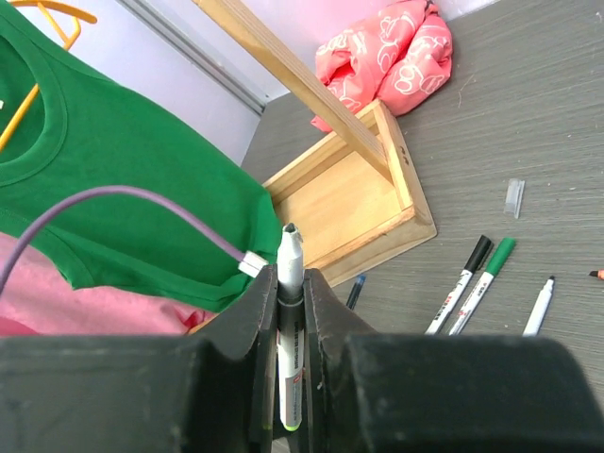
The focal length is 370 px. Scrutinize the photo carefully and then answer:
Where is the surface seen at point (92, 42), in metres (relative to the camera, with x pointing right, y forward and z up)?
(-0.420, 0.751, 0.385)

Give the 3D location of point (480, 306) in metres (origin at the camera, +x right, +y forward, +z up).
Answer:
(0.184, 0.369, -0.076)

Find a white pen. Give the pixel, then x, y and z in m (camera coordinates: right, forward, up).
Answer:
(290, 359), at (-0.003, 0.144, -0.050)

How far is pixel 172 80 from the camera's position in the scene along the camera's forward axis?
86.7cm

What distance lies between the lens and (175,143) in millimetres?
531

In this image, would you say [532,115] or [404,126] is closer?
[532,115]

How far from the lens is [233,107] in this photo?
97.8cm

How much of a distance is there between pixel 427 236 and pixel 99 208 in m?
0.400

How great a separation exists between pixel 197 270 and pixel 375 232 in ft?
0.902

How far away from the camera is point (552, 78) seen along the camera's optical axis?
1.387 feet

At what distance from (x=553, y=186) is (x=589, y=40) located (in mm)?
188

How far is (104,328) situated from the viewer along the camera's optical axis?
56.7 centimetres

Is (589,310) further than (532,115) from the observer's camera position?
No

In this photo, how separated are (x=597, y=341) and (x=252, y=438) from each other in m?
0.340

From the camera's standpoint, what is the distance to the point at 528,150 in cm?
40.6

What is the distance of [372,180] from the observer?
1.811ft

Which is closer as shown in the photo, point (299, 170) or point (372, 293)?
point (372, 293)

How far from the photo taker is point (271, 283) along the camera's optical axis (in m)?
0.121

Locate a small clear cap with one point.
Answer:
(513, 196)
